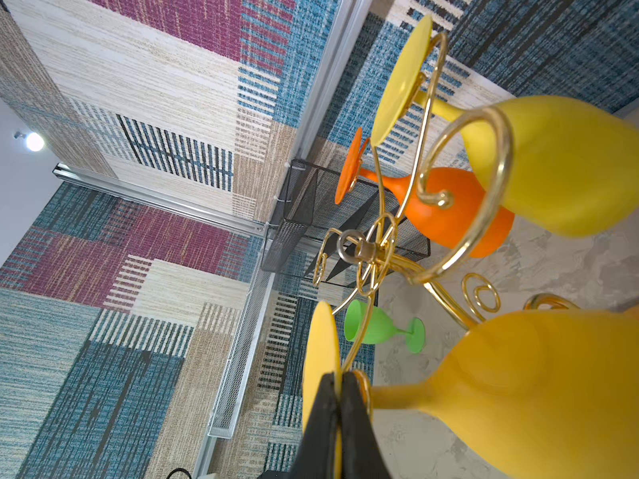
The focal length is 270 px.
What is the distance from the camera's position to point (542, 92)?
1.178 feet

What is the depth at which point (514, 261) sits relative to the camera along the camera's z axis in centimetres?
42.5

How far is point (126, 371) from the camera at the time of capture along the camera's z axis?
66.6 centimetres

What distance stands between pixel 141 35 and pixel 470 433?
0.545 metres

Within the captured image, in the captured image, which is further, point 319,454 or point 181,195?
point 181,195

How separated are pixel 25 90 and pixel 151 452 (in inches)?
28.38

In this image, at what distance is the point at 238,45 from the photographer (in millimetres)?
387

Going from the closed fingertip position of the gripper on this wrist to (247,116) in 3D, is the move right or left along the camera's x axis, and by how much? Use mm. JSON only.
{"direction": "left", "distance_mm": 133}

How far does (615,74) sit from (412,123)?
0.847ft

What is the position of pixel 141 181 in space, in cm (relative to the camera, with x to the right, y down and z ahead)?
(-47.1, -14.6, 75.6)

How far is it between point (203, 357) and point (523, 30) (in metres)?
0.862

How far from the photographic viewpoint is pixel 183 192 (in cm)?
77.5

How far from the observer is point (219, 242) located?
837 mm

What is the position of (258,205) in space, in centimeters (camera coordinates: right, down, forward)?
(-16.6, -8.9, 76.4)

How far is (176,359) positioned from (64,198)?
19.38 inches

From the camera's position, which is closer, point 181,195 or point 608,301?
point 608,301

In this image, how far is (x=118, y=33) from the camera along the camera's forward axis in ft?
1.305

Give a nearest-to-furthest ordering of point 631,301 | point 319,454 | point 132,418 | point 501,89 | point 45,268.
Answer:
point 319,454 → point 631,301 → point 501,89 → point 132,418 → point 45,268

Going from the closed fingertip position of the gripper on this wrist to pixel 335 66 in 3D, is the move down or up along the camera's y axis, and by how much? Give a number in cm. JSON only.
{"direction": "up", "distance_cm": 25.5}

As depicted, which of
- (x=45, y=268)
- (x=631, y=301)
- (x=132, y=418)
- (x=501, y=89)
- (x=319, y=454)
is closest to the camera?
(x=319, y=454)

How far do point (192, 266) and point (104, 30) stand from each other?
0.528 metres

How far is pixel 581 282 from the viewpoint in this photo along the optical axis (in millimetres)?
324

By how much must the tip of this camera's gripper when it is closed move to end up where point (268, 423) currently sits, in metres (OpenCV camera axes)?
(-0.135, 0.398, 0.621)

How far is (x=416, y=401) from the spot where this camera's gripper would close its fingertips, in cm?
4.3

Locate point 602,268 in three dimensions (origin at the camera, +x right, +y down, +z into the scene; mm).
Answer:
(346, 33, 306)

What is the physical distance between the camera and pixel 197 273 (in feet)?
2.593

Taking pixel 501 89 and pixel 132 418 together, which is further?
pixel 132 418
